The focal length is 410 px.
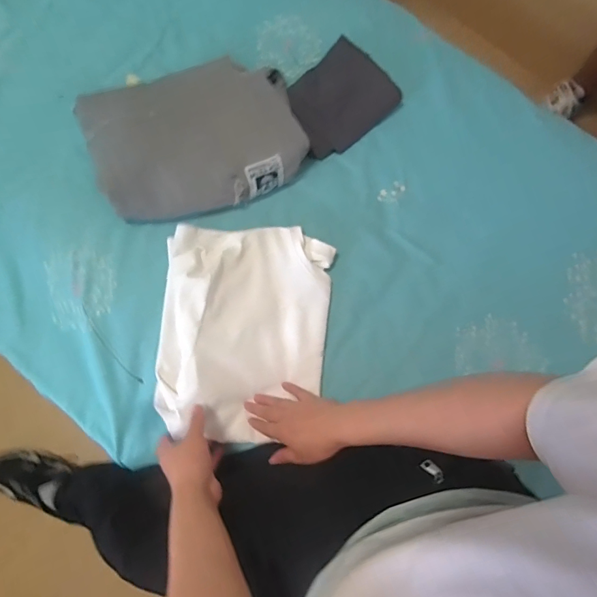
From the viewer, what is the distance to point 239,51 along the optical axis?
0.84 metres

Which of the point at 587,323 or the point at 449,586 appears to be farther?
the point at 587,323

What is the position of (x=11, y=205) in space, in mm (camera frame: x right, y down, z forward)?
(-502, -163, 692)

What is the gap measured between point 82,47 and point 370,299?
2.459ft

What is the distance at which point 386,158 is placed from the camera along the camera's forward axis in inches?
31.49

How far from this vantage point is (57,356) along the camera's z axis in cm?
65.7

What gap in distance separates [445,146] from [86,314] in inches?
28.60

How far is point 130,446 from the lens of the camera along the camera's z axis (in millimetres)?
636

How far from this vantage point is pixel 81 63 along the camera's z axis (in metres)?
0.79

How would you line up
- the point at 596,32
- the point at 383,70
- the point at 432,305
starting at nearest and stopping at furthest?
the point at 432,305 → the point at 383,70 → the point at 596,32

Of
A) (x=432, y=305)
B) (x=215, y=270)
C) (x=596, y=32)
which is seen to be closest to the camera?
(x=215, y=270)

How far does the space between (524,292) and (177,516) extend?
0.67 metres

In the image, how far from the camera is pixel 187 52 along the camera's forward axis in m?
0.83

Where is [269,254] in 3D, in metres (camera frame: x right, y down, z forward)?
(-0.050, -0.075, 0.693)

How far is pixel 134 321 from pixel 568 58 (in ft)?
6.11

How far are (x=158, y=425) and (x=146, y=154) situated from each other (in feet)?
1.41

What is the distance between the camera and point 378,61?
82.7cm

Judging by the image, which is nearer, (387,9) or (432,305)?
(432,305)

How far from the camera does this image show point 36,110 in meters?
0.74

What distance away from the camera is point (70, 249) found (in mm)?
673

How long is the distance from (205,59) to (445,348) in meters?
0.73

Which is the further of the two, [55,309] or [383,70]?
[383,70]

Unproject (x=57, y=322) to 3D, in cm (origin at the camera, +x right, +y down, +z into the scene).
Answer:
(-40.9, 4.1, 67.0)
